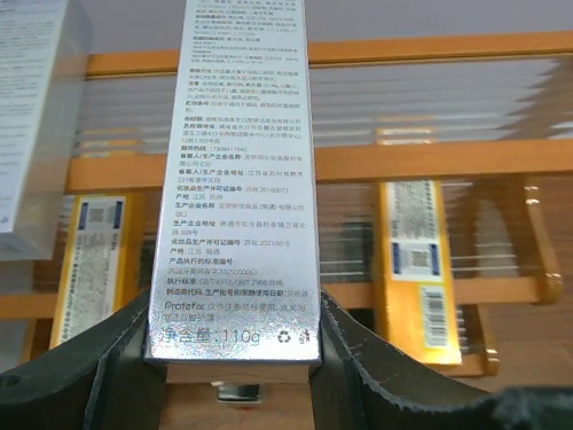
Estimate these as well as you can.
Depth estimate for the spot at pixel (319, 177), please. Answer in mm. approx. 250 mm
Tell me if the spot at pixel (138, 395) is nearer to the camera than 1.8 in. no
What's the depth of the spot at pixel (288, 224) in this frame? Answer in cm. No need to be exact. approx. 12 cm
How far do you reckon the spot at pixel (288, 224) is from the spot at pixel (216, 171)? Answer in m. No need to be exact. approx. 0.03 m
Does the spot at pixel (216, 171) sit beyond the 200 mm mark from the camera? no
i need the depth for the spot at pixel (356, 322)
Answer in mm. approx. 106 mm
